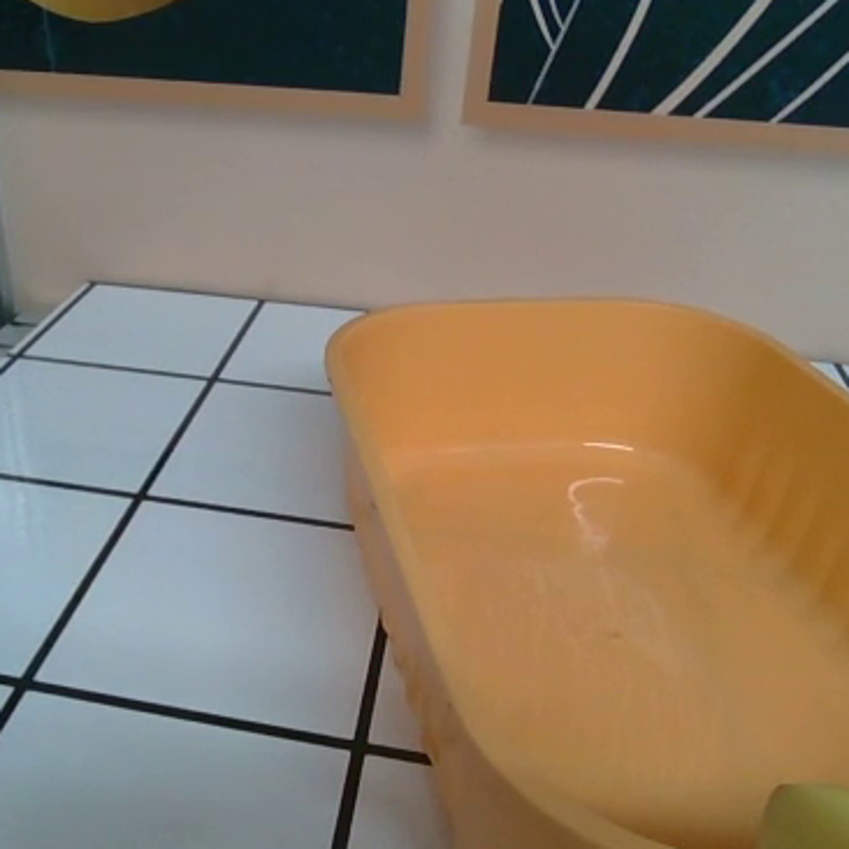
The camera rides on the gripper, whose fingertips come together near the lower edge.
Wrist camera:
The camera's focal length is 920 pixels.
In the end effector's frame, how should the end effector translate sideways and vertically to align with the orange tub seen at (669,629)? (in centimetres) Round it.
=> Move 12 cm right and 9 cm down.
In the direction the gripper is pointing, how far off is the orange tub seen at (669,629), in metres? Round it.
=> Looks like 0.17 m.
